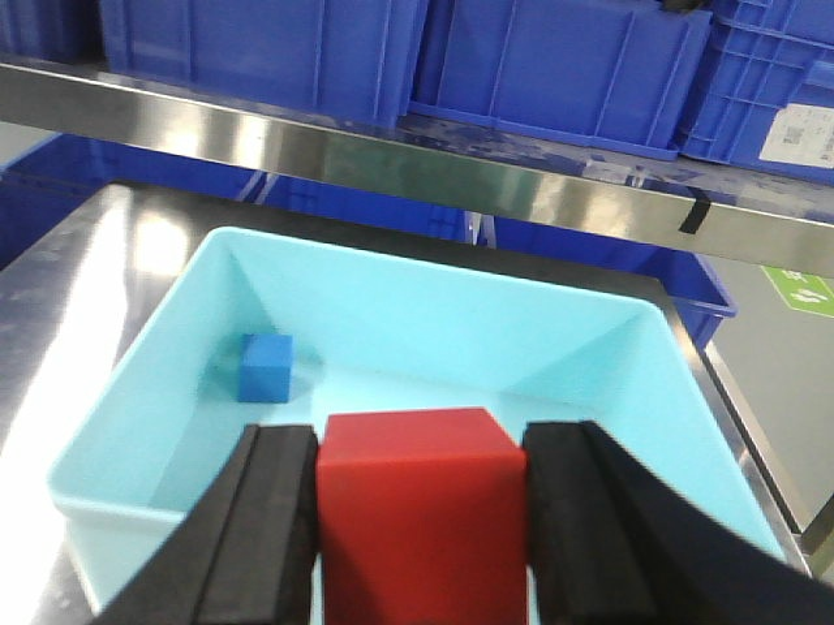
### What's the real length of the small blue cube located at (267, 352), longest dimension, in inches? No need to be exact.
Somewhere around 2 in.

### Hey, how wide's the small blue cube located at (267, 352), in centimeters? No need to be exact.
3 cm wide.

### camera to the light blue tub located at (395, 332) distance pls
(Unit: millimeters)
The light blue tub located at (395, 332) sits about 472 mm away.

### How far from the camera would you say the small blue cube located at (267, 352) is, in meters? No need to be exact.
I'd say 0.43 m.

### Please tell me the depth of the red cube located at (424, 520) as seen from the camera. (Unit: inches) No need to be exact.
The camera is 4 in from the red cube located at (424, 520).

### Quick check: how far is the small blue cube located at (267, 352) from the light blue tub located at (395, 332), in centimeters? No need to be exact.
Around 9 cm, point to point.

